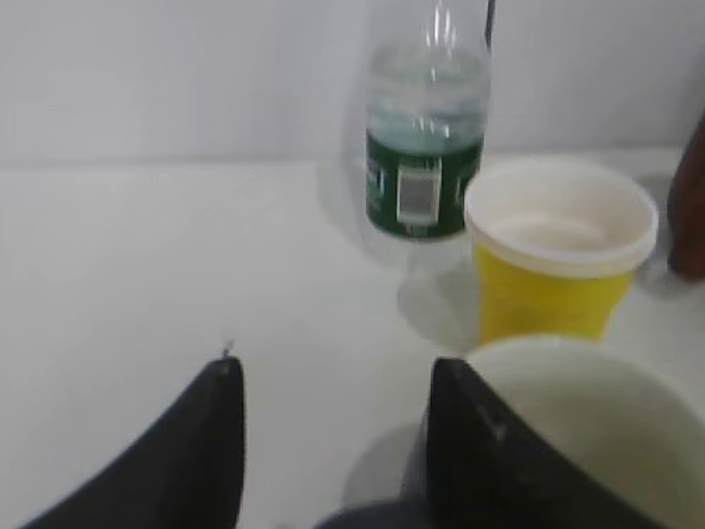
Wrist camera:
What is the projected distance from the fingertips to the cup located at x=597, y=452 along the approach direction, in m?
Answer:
0.081 metres in the pointing direction.
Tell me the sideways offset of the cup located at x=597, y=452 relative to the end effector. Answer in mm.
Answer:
Just about 85 millimetres right.
